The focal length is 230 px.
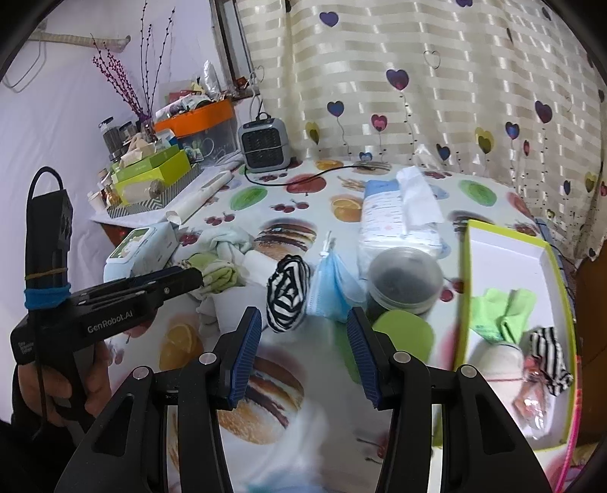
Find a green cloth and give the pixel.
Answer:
(505,307)

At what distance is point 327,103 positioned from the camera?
0.531 m

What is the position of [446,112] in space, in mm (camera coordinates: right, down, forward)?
(376, -368, 438)

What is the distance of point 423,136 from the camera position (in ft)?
1.732

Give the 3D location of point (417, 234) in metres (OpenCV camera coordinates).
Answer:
(0.113, -0.019, 0.208)

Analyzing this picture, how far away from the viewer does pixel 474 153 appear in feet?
1.571

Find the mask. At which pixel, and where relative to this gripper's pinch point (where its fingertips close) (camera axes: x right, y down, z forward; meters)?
[329,283], offset (0.027, -0.007, 0.102)

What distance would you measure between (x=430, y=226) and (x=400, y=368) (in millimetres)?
179

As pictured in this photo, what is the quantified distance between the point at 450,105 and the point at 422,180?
1.343ft

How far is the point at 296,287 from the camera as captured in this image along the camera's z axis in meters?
0.225

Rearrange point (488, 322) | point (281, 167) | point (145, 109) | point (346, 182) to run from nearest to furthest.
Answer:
point (488, 322) → point (346, 182) → point (281, 167) → point (145, 109)

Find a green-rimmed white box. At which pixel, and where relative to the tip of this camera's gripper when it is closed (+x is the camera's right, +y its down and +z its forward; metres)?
(469, 288), offset (0.169, -0.002, 0.062)

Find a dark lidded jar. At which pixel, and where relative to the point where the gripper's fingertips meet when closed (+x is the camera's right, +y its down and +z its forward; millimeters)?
(404,281), offset (85, -14, 53)

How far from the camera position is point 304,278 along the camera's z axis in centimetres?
23.5

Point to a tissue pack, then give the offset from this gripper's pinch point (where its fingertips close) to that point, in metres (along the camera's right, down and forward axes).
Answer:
[398,216], offset (0.100, -0.076, 0.098)

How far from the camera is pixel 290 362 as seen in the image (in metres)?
0.206

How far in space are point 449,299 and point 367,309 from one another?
0.335ft

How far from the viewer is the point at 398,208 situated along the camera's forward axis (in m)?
0.235

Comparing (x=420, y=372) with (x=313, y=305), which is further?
(x=313, y=305)

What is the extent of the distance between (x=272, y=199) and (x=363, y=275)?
263 mm

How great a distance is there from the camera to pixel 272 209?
419 mm

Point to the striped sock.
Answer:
(286, 294)

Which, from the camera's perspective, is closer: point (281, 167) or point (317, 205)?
point (317, 205)
